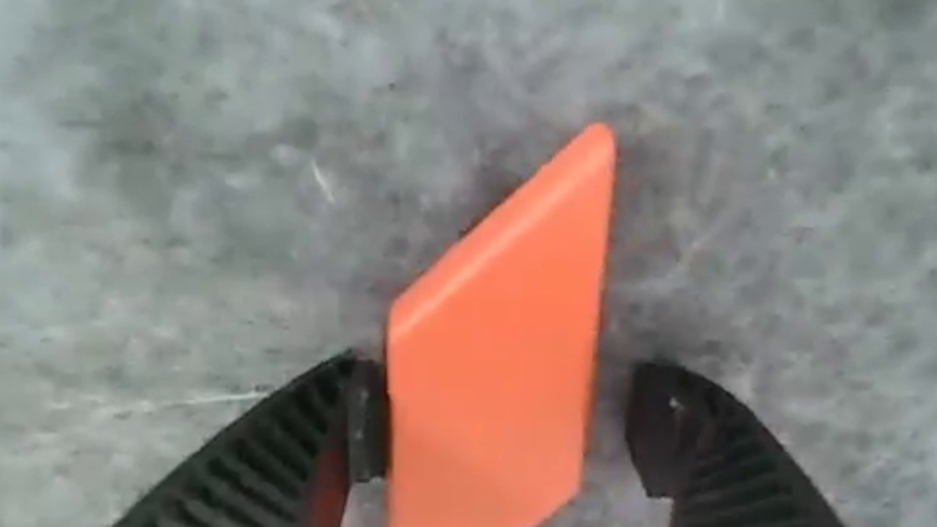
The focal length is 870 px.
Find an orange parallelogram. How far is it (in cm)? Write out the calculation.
Pixel: (499, 370)
Edge pixels: (387, 365), (592, 386)
Apparent size = sqrt((592 - 387)^2 + (386 - 365)^2) = 206 px
Physical size ≈ 2.5 cm
Depth = focal length * physical size / apparent size = 870 * 2.5 / 206 = 10.6 cm
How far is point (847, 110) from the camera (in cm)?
9.6
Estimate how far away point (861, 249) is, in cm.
10.3
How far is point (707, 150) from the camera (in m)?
0.098
